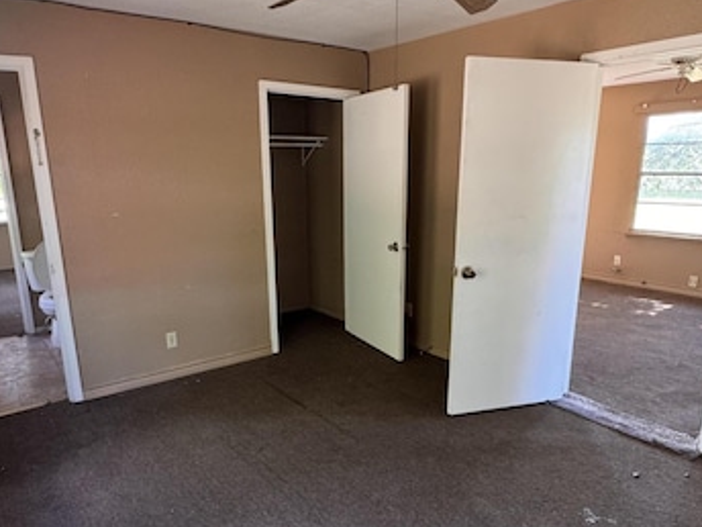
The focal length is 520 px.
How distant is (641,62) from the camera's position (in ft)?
9.04

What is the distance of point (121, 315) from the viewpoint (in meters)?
3.18

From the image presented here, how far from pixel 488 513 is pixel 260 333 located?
85.4 inches

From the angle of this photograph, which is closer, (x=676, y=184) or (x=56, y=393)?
(x=56, y=393)

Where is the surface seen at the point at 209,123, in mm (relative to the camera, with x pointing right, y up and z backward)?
(-914, 875, -3376)

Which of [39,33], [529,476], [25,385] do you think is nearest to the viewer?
[529,476]

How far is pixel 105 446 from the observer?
2581 millimetres

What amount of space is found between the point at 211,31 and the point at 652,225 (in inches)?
194

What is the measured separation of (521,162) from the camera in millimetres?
2770

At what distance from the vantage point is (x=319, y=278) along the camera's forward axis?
4901 mm

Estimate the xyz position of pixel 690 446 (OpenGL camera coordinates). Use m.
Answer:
(1.68, -0.92, -2.57)

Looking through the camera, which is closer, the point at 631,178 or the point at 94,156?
the point at 94,156

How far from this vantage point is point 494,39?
3.29 m

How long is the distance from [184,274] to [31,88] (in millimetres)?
1318

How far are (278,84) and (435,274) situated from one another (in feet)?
5.61

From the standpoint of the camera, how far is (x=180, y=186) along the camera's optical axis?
3.32m

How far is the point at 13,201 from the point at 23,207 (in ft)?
0.35

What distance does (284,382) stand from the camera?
11.0 ft

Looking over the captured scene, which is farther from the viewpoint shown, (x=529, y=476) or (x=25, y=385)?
(x=25, y=385)

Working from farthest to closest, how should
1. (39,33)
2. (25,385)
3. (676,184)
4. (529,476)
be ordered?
(676,184), (25,385), (39,33), (529,476)

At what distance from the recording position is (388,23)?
330 cm

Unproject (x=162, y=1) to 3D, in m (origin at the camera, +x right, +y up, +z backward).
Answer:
(-0.99, 1.35, -2.79)

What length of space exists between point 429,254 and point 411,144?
2.65 feet
